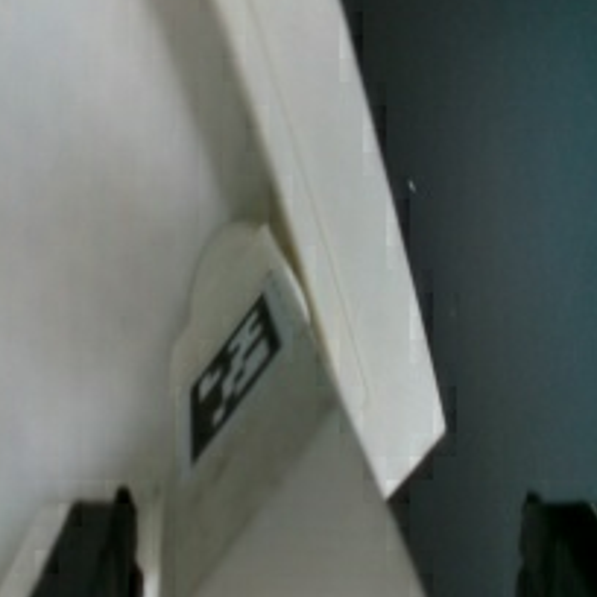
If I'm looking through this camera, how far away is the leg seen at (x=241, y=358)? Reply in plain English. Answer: The depth of the leg seen at (x=241, y=358) is 0.090 m.
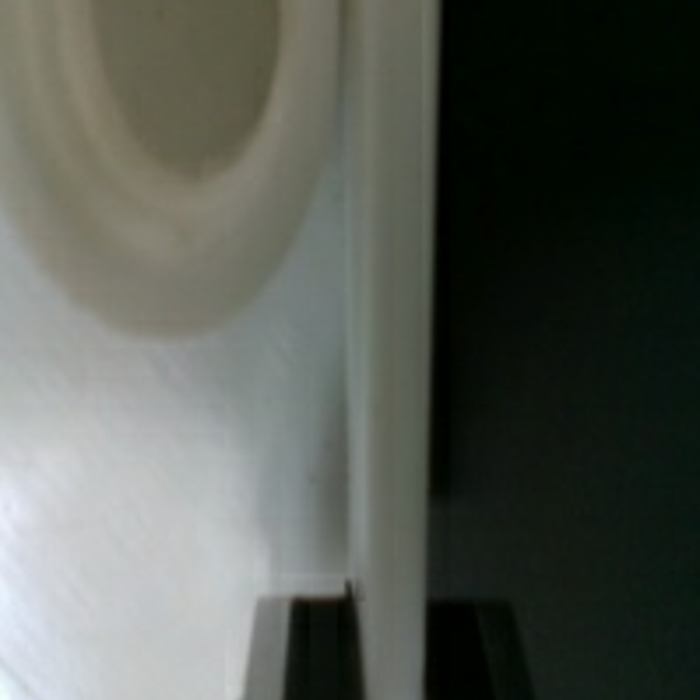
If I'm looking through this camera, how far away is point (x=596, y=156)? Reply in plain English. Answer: The depth of point (x=596, y=156) is 0.118 m.
